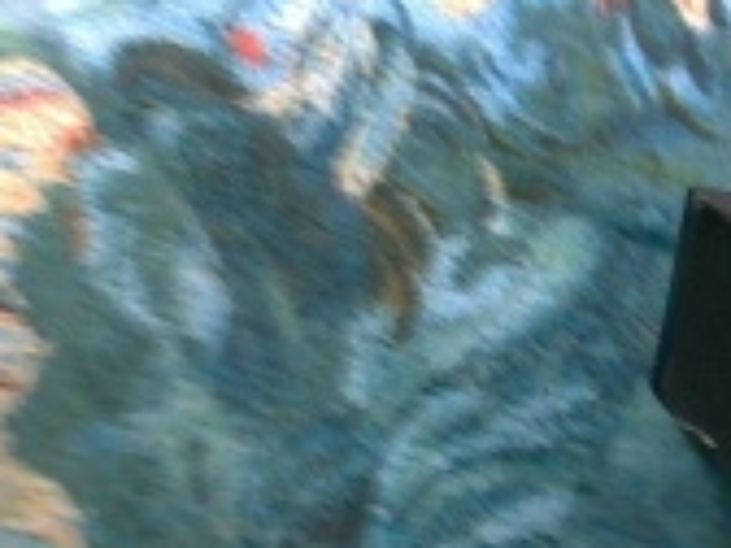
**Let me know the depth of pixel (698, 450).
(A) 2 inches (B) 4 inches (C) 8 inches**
(B)

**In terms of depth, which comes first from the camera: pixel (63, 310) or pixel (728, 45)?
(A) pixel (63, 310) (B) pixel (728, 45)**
(A)

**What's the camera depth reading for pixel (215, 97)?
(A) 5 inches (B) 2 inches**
(A)

